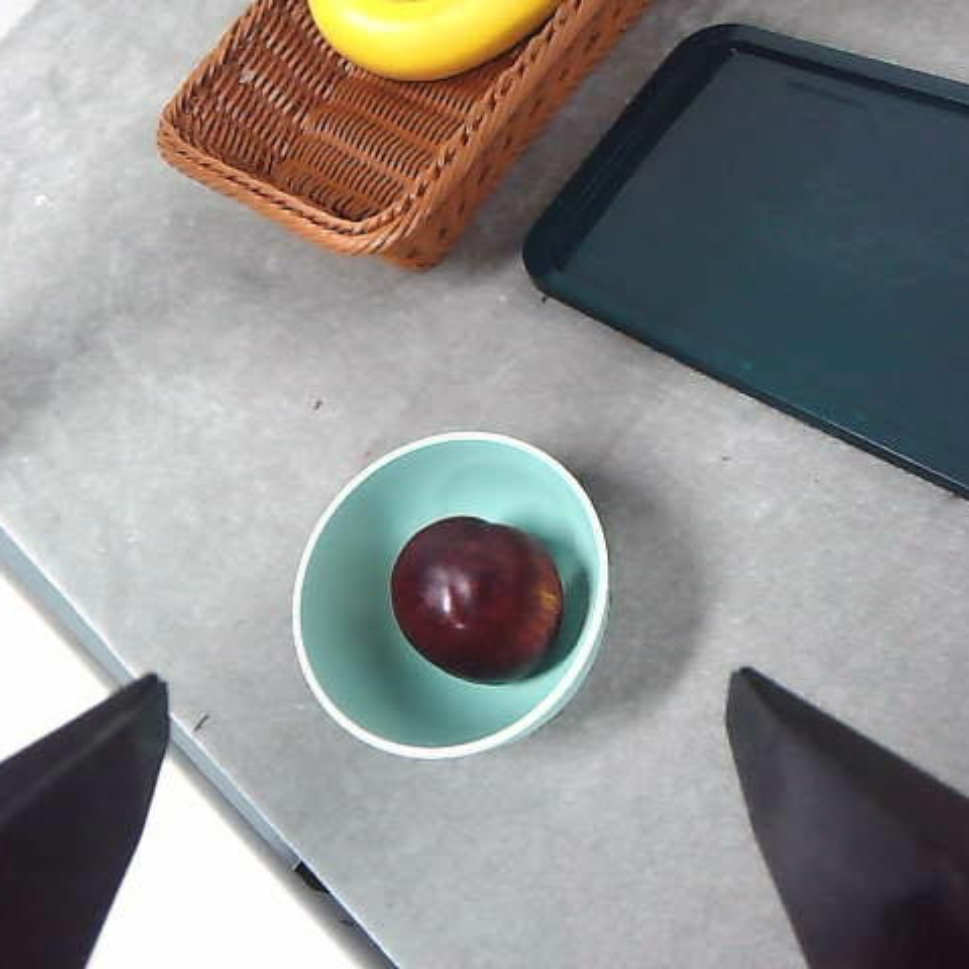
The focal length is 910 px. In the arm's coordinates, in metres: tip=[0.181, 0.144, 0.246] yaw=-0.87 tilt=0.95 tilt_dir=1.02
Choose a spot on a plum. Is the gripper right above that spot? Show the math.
Plum: at (477, 598)
Where the gripper would land: (709, 877)
Gap right in the image ≈ -0.058 m
Gap up in the image ≈ 0.083 m
Image right, in the arm's axes = (cos(yaw), sin(yaw)) = (cos(-0.87), sin(-0.87)) = (0.645, -0.764)
Image up, in the arm's axes = (-sin(yaw), cos(yaw)) = (0.764, 0.645)
Move = gap right · image right + gap up · image up = -0.058 · (0.645, -0.764) + 0.083 · (0.764, 0.645) = (0.026, 0.098) m
Goal = tip + move = (0.181, 0.144) + (0.026, 0.098) = (0.207, 0.242) m
Distance to move = √(0.026² + 0.098²) = 0.101 m
Lined up (within 0.02 m)? 0.101 ≥ 0.02, so no
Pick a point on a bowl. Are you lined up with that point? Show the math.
Bowl: at (342, 647)
Where the gripper would land: (709, 877)
Gap right in the image ≈ -0.122 m
Gap up in the image ≈ 0.081 m
Image right, in the arm's axes = (cos(yaw), sin(yaw)) = (cos(-0.87), sin(-0.87)) = (0.645, -0.764)
Image up, in the arm's axes = (-sin(yaw), cos(yaw)) = (0.764, 0.645)
Move = gap right · image right + gap up · image up = -0.122 · (0.645, -0.764) + 0.081 · (0.764, 0.645) = (-0.017, 0.145) m
Goal = tip + move = (0.181, 0.144) + (-0.017, 0.145) = (0.164, 0.289) m
Distance to move = √((-0.017)² + 0.145²) = 0.146 m
Lined up (within 0.02 m)? 0.146 ≥ 0.02, so no
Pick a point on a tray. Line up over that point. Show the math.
Tray: at (836, 243)
Where the gripper would land: (709, 877)
Gap right in the image ≈ 0.083 m
Gap up in the image ≈ 0.238 m
Image right, in the arm's axes = (cos(yaw), sin(yaw)) = (cos(-0.87), sin(-0.87)) = (0.645, -0.764)
Image up, in the arm's axes = (-sin(yaw), cos(yaw)) = (0.764, 0.645)
Move = gap right · image right + gap up · image up = 0.083 · (0.645, -0.764) + 0.238 · (0.764, 0.645) = (0.235, 0.090) m
Goal = tip + move = (0.181, 0.144) + (0.235, 0.090) = (0.416, 0.234) m
Distance to move = √(0.235² + 0.090²) = 0.252 m
Already lined up (within 0.02 m)? 0.252 ≥ 0.02, so no
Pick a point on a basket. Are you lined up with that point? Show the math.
Basket: at (334, 142)
Where the gripper would land: (709, 877)
Gap right in the image ≈ -0.151 m
Gap up in the image ≈ 0.379 m
Image right, in the arm's axes = (cos(yaw), sin(yaw)) = (cos(-0.87), sin(-0.87)) = (0.645, -0.764)
Image up, in the arm's axes = (-sin(yaw), cos(yaw)) = (0.764, 0.645)
Move = gap right · image right + gap up · image up = -0.151 · (0.645, -0.764) + 0.379 · (0.764, 0.645) = (0.192, 0.360) m
Goal = tip + move = (0.181, 0.144) + (0.192, 0.360) = (0.373, 0.504) m
Distance to move = √(0.192² + 0.360²) = 0.408 m
Lined up (within 0.02 m)? 0.408 ≥ 0.02, so no
